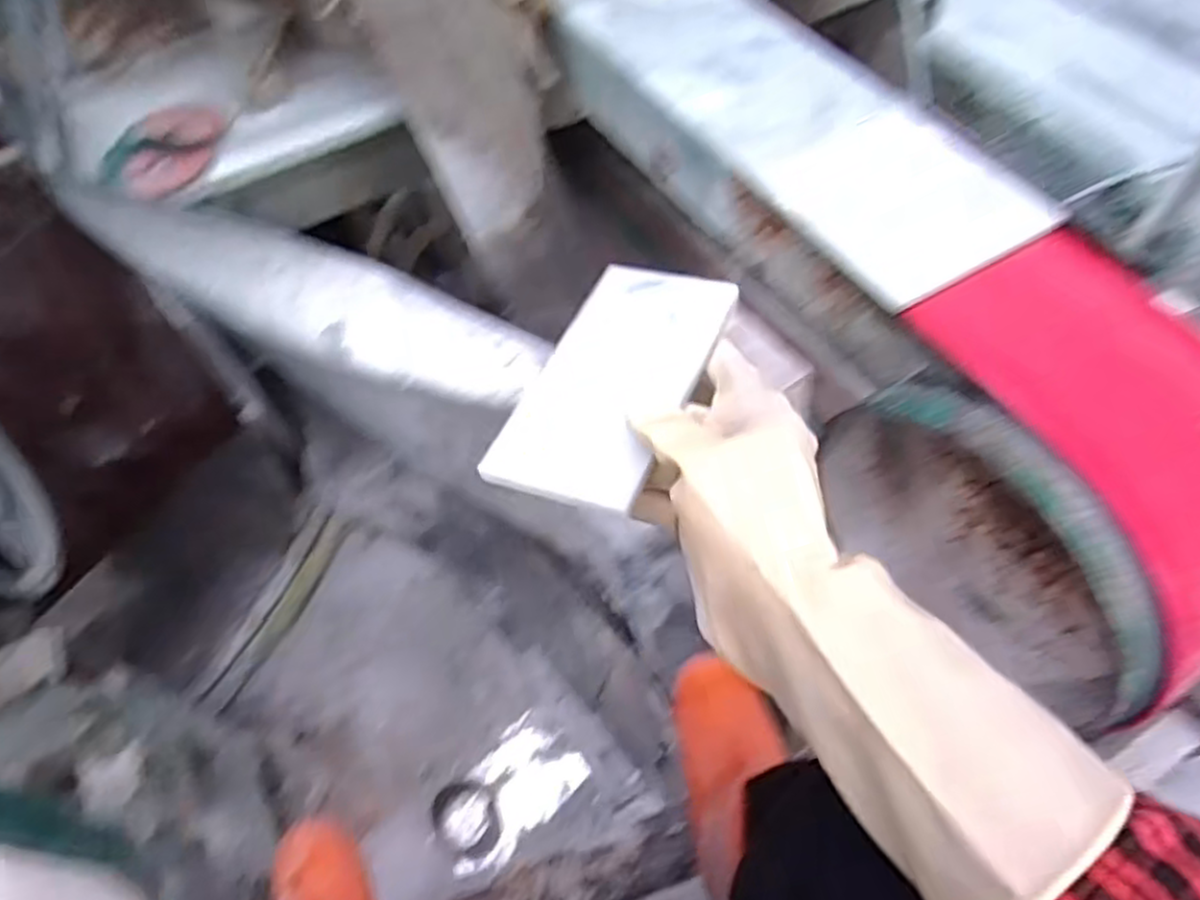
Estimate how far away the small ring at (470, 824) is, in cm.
102.9
